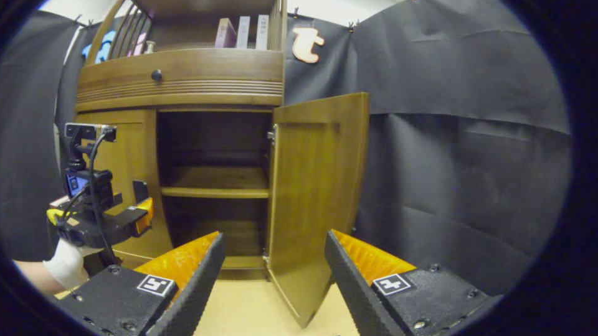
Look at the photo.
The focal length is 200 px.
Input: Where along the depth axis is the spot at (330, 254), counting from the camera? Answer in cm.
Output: About 13.8 centimeters from the camera.
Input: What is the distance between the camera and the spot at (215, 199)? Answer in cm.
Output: Somewhere near 76.7 centimeters.
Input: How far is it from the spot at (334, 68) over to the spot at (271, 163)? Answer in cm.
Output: It's about 91.5 centimeters.
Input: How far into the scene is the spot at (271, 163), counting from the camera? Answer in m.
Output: The spot at (271, 163) sits about 0.443 meters away.
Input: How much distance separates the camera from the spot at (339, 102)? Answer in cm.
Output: 20.9 centimeters.
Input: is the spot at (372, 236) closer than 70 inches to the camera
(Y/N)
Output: Y.
